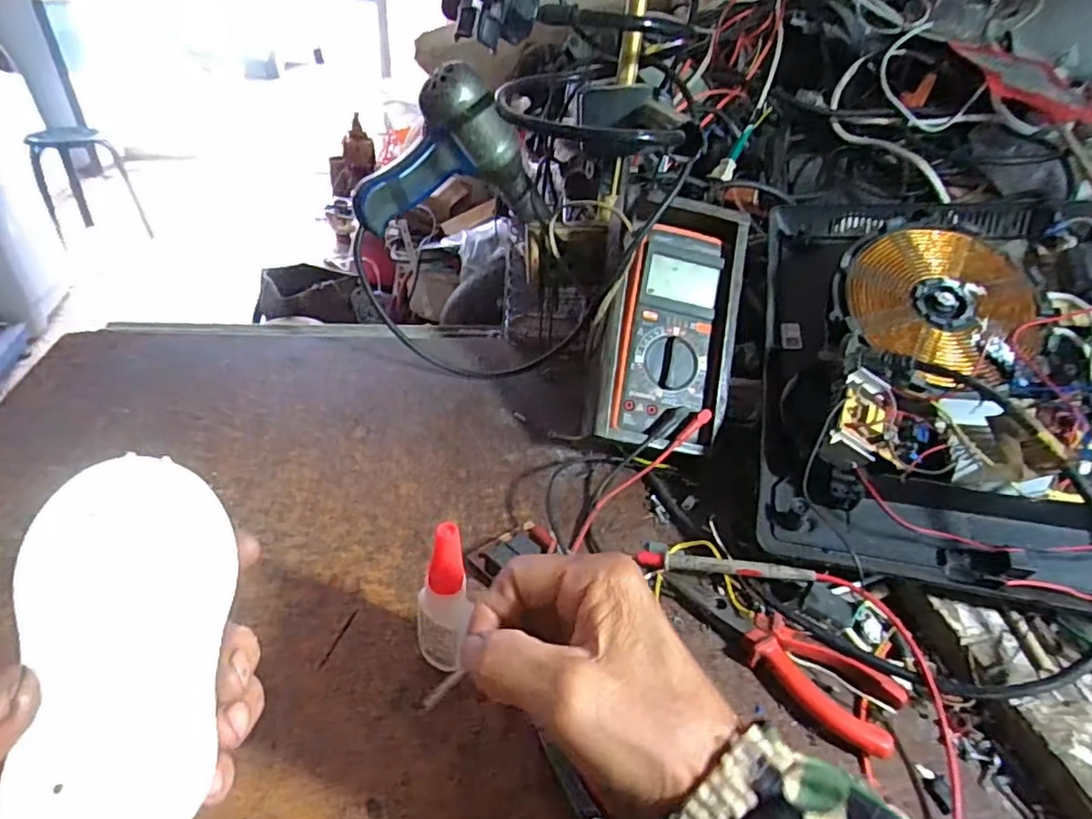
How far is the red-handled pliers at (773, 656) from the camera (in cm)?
38.2
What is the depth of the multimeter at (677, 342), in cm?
51.1
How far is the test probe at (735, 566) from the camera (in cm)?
41.6
